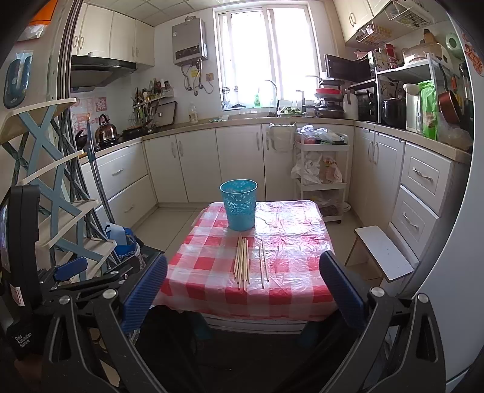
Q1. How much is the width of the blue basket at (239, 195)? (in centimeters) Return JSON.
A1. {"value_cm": 10.7}

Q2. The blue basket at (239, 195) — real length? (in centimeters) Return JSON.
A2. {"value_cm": 19.8}

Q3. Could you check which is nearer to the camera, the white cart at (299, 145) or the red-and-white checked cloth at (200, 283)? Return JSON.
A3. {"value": "red-and-white checked cloth"}

